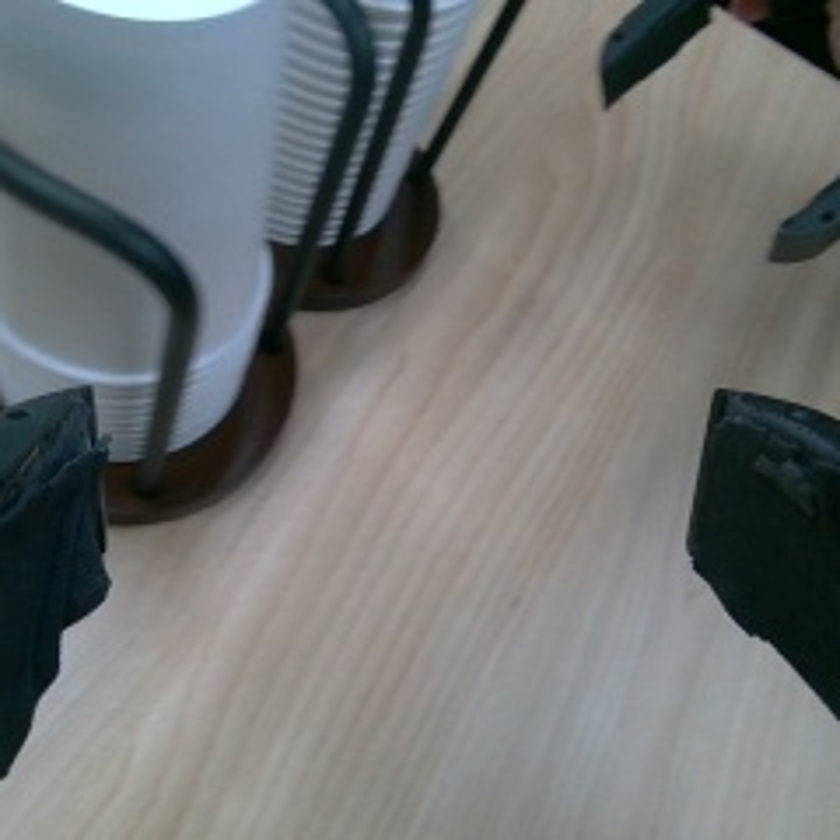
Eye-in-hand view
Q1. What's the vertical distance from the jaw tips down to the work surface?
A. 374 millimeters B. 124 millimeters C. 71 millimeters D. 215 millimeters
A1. B

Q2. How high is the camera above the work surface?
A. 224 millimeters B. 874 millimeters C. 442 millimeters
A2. A

